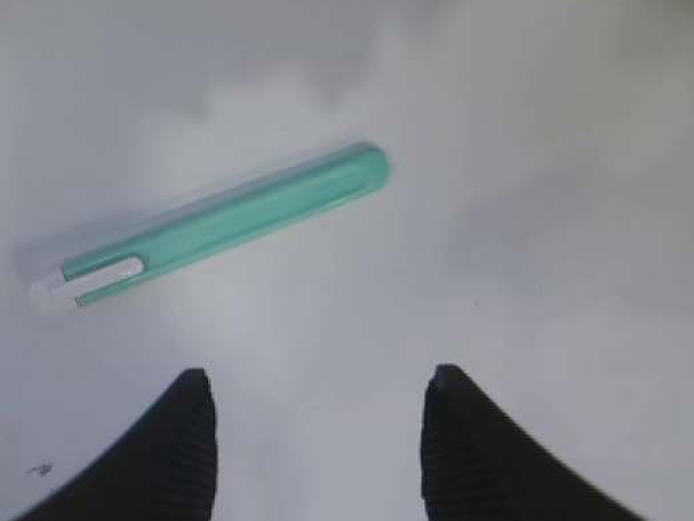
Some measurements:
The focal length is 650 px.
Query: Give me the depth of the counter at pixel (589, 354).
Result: The counter at pixel (589, 354) sits about 0.280 m away.
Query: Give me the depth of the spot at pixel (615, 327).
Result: The spot at pixel (615, 327) sits about 0.279 m away.
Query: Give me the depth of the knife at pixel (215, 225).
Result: The knife at pixel (215, 225) sits about 0.223 m away.
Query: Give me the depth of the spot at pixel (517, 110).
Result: The spot at pixel (517, 110) sits about 0.244 m away.
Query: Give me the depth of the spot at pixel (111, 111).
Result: The spot at pixel (111, 111) sits about 0.213 m away.
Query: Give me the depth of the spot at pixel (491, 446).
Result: The spot at pixel (491, 446) sits about 0.089 m away.
